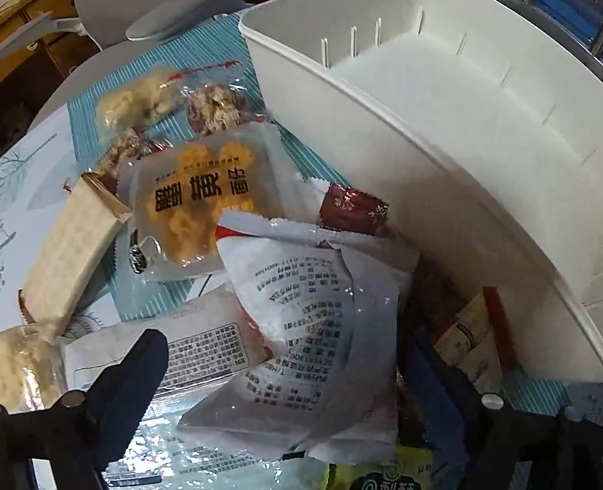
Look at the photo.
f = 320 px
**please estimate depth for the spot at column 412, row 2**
~25.6 centimeters

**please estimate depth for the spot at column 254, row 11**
~17.1 centimeters

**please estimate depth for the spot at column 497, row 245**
~12.5 centimeters

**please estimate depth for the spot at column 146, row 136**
~21.9 centimeters

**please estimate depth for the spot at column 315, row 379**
~9.4 centimeters

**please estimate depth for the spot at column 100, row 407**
~6.1 centimeters

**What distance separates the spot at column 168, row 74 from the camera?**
~23.2 centimeters

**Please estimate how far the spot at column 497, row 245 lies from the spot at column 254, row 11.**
~20.0 centimeters

